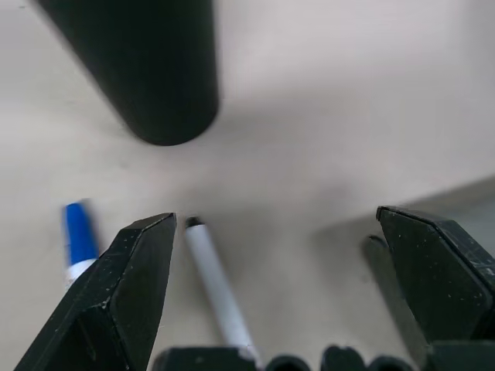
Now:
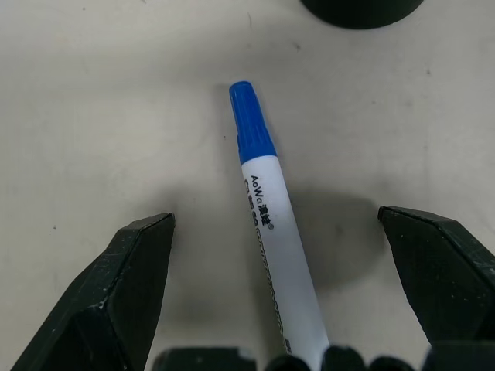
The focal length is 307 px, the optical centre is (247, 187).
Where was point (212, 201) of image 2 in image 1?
hidden
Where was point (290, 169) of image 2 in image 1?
hidden
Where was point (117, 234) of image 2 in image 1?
on the gripper
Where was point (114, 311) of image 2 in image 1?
on the gripper
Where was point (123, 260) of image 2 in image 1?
on the gripper
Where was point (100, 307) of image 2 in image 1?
on the gripper
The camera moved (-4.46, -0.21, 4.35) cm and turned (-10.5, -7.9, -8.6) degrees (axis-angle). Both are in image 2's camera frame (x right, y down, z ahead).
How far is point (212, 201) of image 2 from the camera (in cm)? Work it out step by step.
Match in image 1: hidden, so can't triangulate
Depth by eye ~ 11.5 cm
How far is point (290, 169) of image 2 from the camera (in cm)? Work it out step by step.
Match in image 1: hidden, so can't triangulate
Depth by eye ~ 11.6 cm
